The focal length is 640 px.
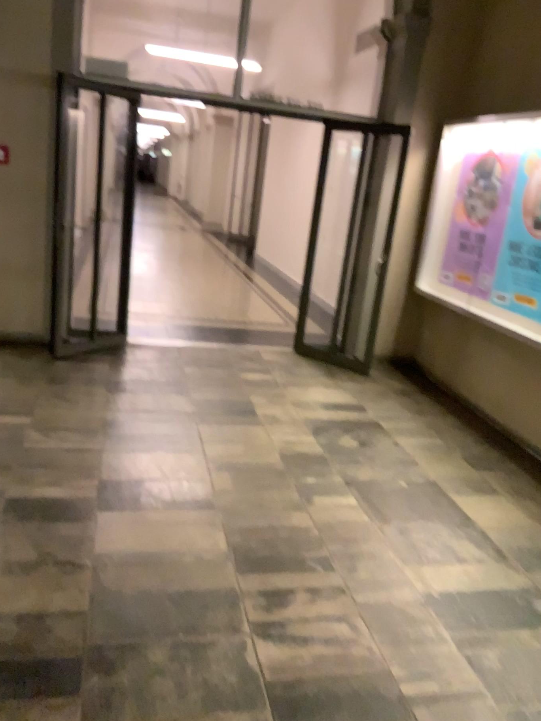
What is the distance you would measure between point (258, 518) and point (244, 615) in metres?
0.74

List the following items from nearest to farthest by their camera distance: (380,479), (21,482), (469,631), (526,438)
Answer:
(469,631) < (21,482) < (380,479) < (526,438)

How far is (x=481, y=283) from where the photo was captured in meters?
4.88

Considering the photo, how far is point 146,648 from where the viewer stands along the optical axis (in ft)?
7.21

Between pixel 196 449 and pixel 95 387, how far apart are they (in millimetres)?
1162

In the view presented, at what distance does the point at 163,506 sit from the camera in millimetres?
3118

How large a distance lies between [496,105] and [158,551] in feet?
13.4

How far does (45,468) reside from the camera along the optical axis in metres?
3.34

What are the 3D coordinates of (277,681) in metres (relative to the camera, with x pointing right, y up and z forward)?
(0.02, -1.06, 2.13)

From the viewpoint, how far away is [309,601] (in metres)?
2.55

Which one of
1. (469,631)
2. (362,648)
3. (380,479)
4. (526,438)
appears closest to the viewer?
(362,648)

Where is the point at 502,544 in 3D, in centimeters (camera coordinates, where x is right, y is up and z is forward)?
(114, -91, 316)

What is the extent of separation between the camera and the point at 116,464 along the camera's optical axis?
3.47 metres

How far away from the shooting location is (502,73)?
15.7 feet

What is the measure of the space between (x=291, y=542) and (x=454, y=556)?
77cm

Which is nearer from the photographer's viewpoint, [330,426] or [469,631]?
[469,631]

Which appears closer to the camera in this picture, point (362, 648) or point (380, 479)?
point (362, 648)

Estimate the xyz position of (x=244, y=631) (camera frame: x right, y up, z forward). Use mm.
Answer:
(-96, -985, 2339)

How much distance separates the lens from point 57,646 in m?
2.16

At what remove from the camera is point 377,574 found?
9.14ft

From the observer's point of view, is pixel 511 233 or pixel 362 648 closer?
pixel 362 648

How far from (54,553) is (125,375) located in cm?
232

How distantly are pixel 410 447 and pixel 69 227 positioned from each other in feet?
9.79
